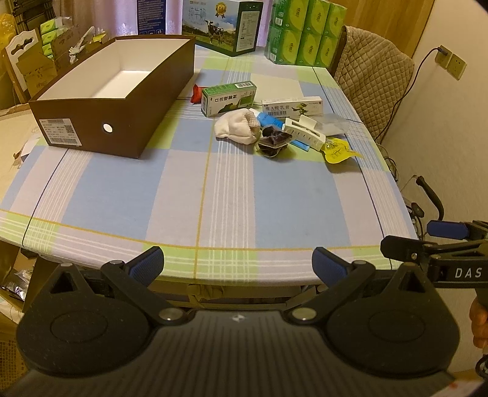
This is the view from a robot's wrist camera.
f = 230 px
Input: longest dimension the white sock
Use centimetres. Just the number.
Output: 8.4
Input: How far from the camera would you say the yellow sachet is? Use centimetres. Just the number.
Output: 40.2
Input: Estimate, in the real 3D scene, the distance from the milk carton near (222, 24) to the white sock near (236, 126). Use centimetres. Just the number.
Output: 49.0
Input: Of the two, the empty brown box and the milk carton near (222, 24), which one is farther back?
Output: milk carton
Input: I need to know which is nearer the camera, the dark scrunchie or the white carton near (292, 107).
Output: dark scrunchie
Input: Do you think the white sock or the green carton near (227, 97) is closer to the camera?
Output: white sock
